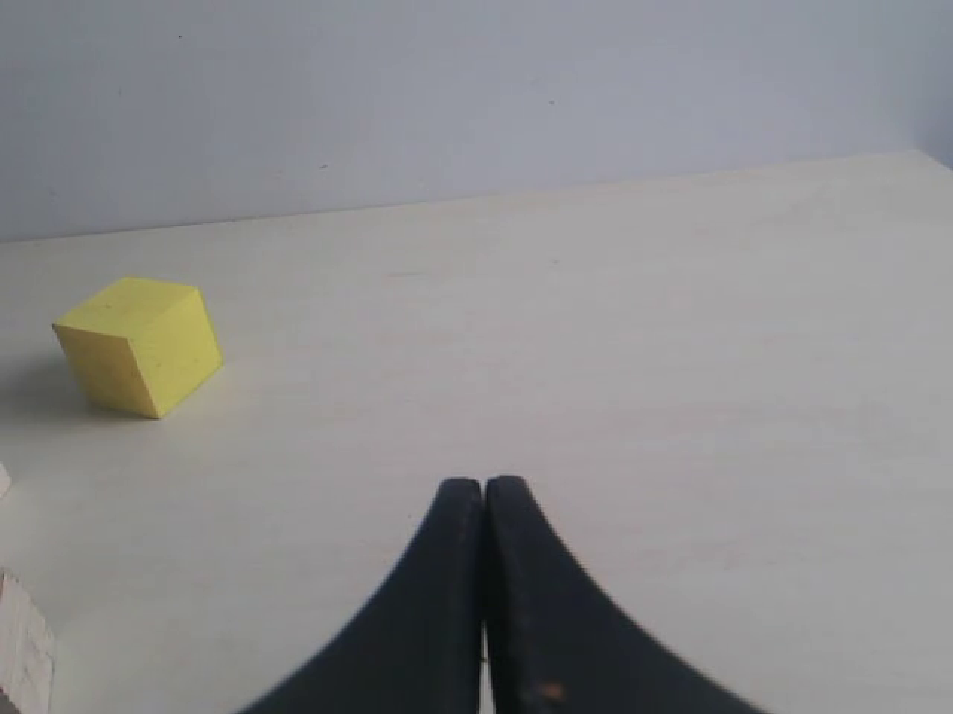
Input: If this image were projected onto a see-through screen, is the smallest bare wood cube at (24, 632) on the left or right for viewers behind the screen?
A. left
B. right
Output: B
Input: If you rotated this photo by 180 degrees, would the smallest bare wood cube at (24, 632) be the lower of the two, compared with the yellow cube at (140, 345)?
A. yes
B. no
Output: B
